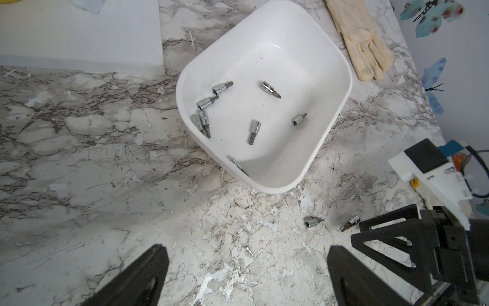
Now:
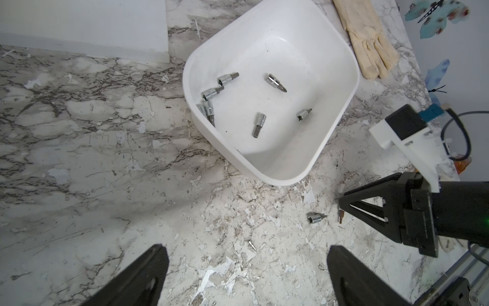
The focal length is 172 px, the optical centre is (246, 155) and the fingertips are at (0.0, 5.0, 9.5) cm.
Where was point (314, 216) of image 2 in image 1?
[311, 220]
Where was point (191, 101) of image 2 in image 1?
[184, 113]
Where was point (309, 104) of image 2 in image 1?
[304, 109]
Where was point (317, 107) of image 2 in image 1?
[312, 112]
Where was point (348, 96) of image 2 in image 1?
[342, 100]
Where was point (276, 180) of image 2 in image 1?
[271, 188]
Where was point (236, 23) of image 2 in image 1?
[229, 34]
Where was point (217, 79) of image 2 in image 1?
[211, 89]
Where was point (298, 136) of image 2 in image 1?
[293, 141]
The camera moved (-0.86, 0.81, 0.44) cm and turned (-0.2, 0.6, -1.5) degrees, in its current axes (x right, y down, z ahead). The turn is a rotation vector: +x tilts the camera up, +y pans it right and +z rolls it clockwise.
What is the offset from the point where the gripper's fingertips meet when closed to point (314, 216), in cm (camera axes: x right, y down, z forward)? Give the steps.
Same point in image 1: (311, 220)
Lens distortion: small
Without the rotation = (311, 220) rotated by (0.2, -0.6, 1.5) degrees = (307, 221)
Disparity in x = 307 − 314 = -7 px, too small to triangulate
Depth by eye ≈ 24.7 cm
Right of the camera ≈ 9.8 cm
Down from the camera ≈ 8.2 cm
From the fingertips = (right, down, depth) − fingertips = (9.8, 8.2, 24.7) − (0.0, 5.0, 9.5) = (9.8, 3.2, 15.2) cm
Between the fingers? no
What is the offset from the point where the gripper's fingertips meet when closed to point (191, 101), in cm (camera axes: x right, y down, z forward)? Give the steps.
Same point in image 1: (184, 113)
Lens distortion: small
Without the rotation = (184, 113) rotated by (0.2, -0.6, 1.5) degrees = (183, 111)
Disparity in y = 111 − 101 = 10 px
Pixels from centre = 111 − 155 = -44 px
Depth = (focal length × move down − pixels from centre × move ahead) / disparity = (172 × 0.81 − (-44) × 0.44) / 10 = (139.32 − (-19.36)) / 10 = 158.68 / 10 = 15.9 cm
Right of the camera ≈ -5.1 cm
Down from the camera ≈ -4.7 cm
From the fingertips = (right, down, depth) − fingertips = (-5.1, -4.7, 15.9) − (0.0, 5.0, 9.5) = (-5.1, -9.7, 6.4) cm
Between the fingers? no
